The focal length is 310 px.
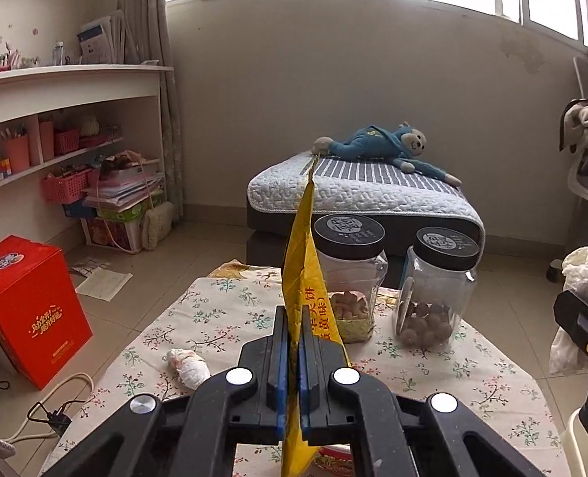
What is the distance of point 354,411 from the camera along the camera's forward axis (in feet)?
0.23

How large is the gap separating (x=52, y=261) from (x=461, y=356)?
85.3cm

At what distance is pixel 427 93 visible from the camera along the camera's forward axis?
1.03 m

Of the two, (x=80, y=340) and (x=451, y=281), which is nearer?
(x=451, y=281)

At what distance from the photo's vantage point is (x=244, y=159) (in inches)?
50.82

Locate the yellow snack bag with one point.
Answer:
(303,279)

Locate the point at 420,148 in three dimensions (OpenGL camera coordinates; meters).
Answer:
(0.404, 0.288, -0.903)

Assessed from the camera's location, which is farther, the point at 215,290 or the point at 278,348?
the point at 215,290

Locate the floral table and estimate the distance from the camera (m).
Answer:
(209,310), 0.483 m

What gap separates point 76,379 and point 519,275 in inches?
62.32

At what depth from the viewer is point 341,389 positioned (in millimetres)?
74

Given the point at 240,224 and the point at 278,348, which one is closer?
the point at 278,348

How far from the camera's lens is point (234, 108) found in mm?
1202

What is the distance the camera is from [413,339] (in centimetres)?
40.7

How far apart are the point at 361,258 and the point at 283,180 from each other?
42.5 centimetres

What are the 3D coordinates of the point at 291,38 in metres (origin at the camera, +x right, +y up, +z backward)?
(-0.010, 0.788, -1.040)

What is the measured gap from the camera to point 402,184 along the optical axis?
2.338 feet

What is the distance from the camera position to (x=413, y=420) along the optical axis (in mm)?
67

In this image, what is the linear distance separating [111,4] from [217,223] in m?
1.23
